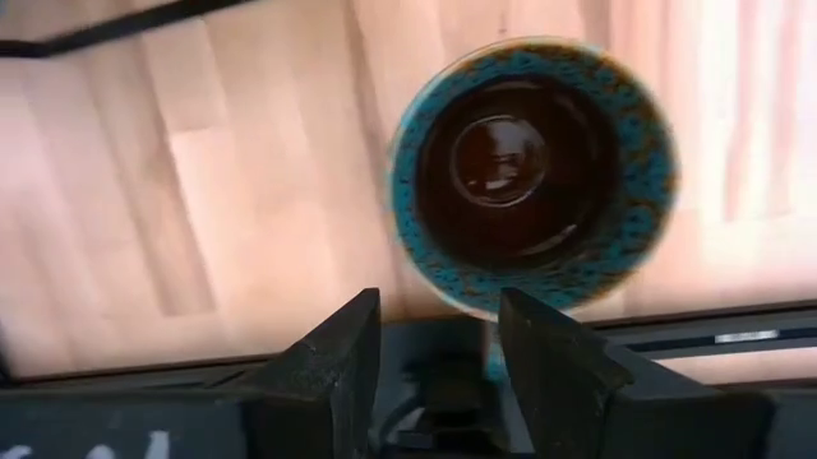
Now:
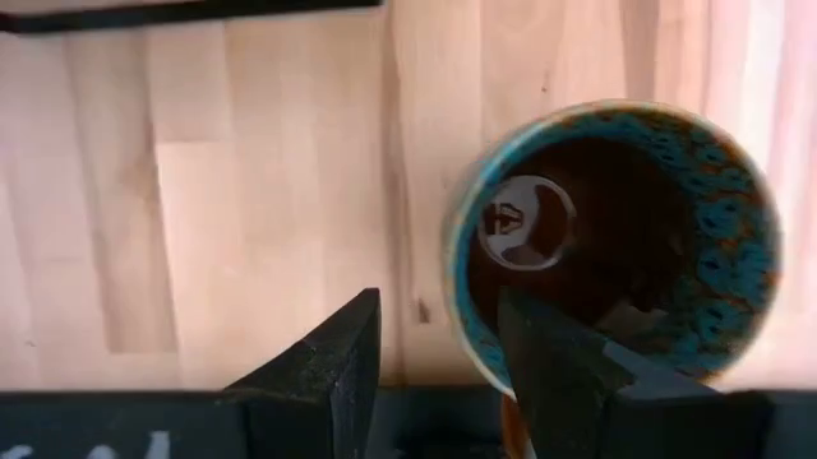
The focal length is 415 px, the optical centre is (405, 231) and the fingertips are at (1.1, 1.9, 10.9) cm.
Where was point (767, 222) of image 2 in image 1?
[661, 131]
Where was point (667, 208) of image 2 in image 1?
[599, 129]
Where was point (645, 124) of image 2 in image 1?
[542, 57]
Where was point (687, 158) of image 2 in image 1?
[592, 82]
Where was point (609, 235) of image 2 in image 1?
[569, 161]
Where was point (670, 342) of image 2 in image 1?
[602, 251]
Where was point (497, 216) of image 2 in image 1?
[469, 157]
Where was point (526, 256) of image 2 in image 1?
[507, 193]
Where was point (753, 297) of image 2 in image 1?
[658, 200]
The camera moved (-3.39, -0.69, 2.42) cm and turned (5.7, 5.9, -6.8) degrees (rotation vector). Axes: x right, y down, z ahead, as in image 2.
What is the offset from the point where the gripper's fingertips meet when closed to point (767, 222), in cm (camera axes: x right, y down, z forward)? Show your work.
Same point in image 1: (661, 131)
Lens distortion: small
With the camera's turn undone = (661, 131) rotated by (-5.7, -5.9, 6.8) degrees = (609, 204)
Shift in x = 609 - 767 = -158 px
Pixels from centre = 609 - 405 = 204 px
Depth = (focal length * move right - pixels from centre * move ahead) / shift = (415 * (-3.39) - 204 * 2.42) / (-158) = (-1406.85 - 493.68) / (-158) = -1900.53 / (-158) = 12.0 cm
Right of the camera = (x - centre x) * depth / focal length = (767 - 405) * 12.0 / 415 = 10.5 cm
Down from the camera = (y - centre y) * depth / focal length = (222 - 231) * 12.0 / 415 = -0.3 cm
From the fingertips = (right, down, depth) - fingertips = (10.5, -0.3, 12.0) - (1.1, 1.9, 10.9) = (9.4, -2.2, 1.1) cm
Is that point where the fingertips would close? no
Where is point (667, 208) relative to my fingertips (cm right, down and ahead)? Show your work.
Same point in image 1: (599, 129)
Lens distortion: small
With the camera's turn undone = (599, 129) rotated by (-5.7, -5.9, 6.8) degrees = (554, 195)
Shift in x = 554 - 667 = -113 px
Pixels from centre = 554 - 405 = 149 px
Depth = (focal length * move right - pixels from centre * move ahead) / shift = (415 * (-3.39) - 149 * 2.42) / (-113) = (-1406.85 - 360.58) / (-113) = -1767.43 / (-113) = 15.6 cm
Right of the camera = (x - centre x) * depth / focal length = (667 - 405) * 15.6 / 415 = 9.8 cm
Down from the camera = (y - centre y) * depth / focal length = (208 - 231) * 15.6 / 415 = -0.9 cm
From the fingertips = (right, down, depth) - fingertips = (9.8, -0.9, 15.6) - (1.1, 1.9, 10.9) = (8.7, -2.8, 4.7) cm
Is that point where the fingertips would close? no
